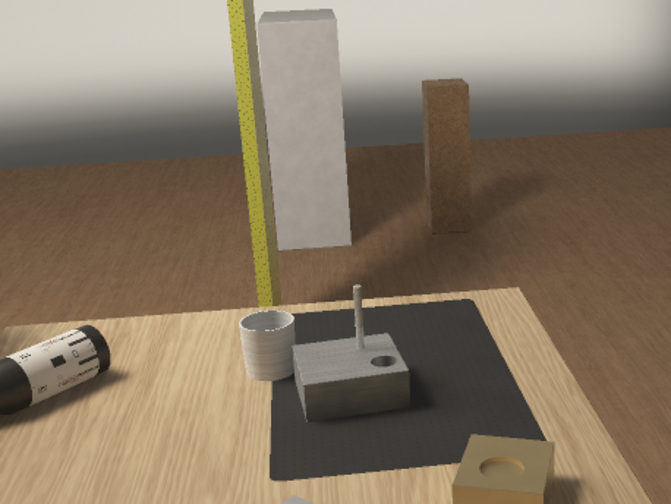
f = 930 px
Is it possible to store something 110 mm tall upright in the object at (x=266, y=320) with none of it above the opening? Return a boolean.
False

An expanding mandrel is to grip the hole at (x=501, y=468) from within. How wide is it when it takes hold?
34 mm

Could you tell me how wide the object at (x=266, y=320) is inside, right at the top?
53 mm

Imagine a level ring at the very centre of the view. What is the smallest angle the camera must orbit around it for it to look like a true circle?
72°

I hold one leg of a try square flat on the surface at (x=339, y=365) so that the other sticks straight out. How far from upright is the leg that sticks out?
0°

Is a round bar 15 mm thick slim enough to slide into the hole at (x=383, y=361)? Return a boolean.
True

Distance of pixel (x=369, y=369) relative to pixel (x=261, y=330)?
164 mm

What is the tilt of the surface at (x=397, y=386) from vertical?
0°

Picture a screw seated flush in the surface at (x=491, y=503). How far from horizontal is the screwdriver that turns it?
0°

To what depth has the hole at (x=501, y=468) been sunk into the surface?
4 mm

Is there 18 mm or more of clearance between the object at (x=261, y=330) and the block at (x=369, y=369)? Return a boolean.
False

